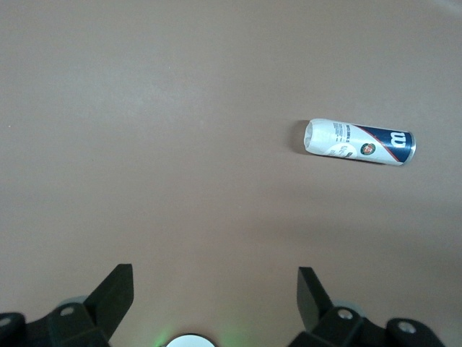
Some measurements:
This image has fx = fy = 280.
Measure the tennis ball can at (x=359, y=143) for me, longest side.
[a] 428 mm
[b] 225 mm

b

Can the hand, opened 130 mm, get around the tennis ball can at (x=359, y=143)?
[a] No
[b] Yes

b

